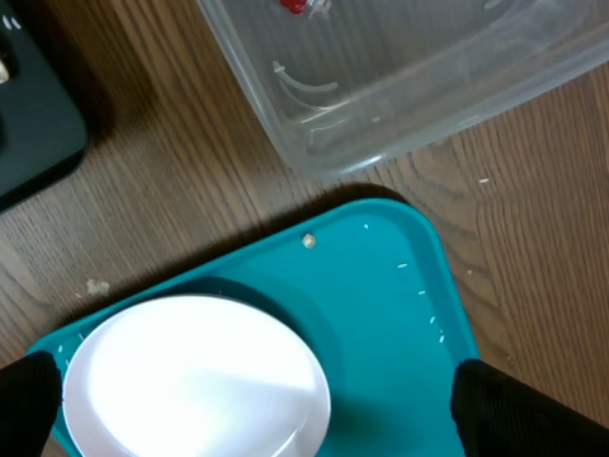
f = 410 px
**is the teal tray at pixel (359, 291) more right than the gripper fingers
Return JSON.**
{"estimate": true}

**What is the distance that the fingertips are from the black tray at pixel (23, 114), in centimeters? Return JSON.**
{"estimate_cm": 22.3}

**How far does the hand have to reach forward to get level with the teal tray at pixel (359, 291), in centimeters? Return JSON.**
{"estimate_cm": 16.6}

